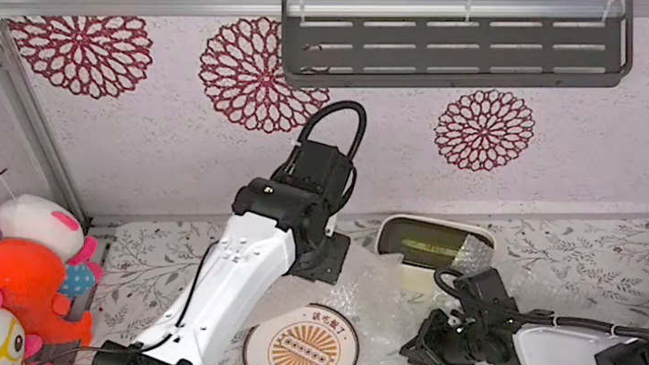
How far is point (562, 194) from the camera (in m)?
1.259
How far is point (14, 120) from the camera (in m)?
1.068
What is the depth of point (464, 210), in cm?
128.9
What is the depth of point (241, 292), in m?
0.600
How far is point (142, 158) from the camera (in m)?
1.175
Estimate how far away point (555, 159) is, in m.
1.199
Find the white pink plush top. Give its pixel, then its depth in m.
(29, 216), 0.959 m
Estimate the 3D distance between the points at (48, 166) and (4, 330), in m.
0.419
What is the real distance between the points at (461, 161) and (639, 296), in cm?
38.2
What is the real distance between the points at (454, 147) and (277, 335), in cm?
44.9
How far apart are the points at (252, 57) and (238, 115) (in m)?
0.111
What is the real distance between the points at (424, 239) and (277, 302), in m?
0.268
